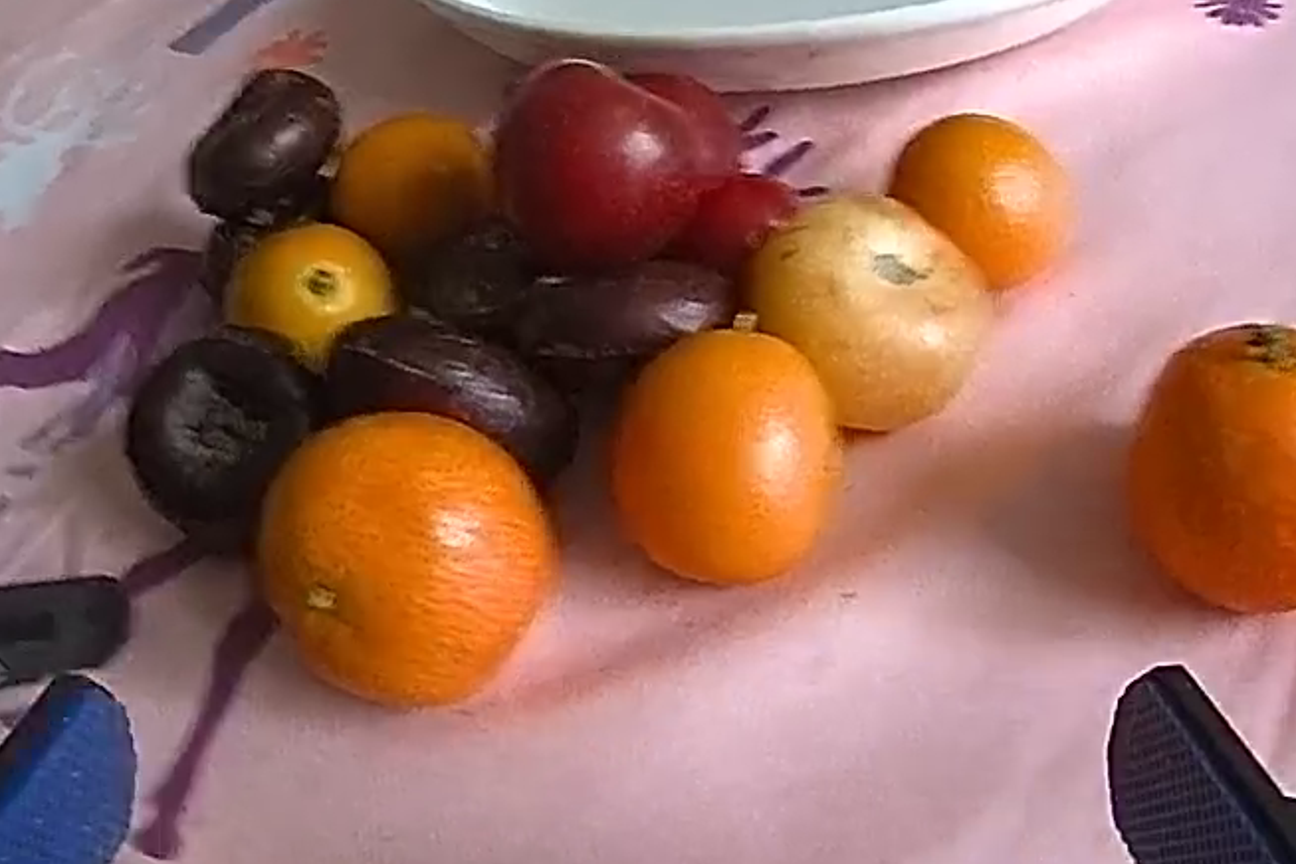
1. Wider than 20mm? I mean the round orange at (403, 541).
yes
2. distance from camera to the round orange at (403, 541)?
approx. 174mm
